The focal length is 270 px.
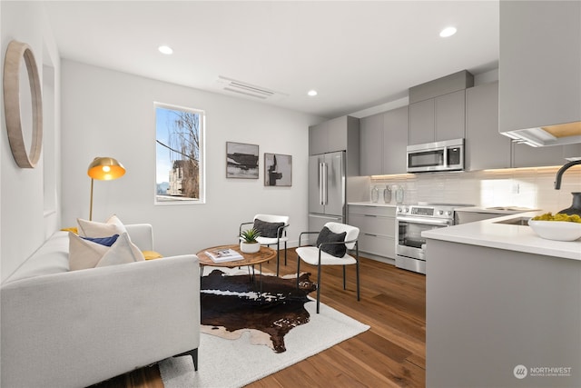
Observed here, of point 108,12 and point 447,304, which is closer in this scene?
point 447,304

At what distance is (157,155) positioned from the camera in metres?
4.01

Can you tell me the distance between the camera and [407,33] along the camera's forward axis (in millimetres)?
2684

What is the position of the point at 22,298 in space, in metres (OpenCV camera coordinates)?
(-1.22, 0.47, 1.21)

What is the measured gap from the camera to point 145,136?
3.79 meters

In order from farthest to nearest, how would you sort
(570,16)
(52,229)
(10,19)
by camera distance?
(52,229), (10,19), (570,16)

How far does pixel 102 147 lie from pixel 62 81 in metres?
0.86

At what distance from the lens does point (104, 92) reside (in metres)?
3.48

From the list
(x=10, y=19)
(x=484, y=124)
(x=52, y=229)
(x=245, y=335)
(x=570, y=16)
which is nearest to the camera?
(x=570, y=16)

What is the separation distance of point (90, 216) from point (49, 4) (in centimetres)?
207

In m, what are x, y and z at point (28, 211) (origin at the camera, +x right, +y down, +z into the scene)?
(-1.69, 0.11, 1.72)

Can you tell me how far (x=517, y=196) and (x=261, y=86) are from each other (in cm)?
379

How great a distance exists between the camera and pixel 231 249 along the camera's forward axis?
9.89 feet

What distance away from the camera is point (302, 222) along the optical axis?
552cm

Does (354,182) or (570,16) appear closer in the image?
(570,16)

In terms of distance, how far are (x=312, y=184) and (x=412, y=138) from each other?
80.2 inches

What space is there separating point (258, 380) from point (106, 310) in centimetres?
96

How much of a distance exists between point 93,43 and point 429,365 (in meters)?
4.14

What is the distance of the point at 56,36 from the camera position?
2791 mm

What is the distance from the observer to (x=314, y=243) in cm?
528

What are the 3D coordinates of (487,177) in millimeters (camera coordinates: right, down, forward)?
(2690, -224, 3656)

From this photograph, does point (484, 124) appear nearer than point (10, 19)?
No

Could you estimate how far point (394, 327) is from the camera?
227cm
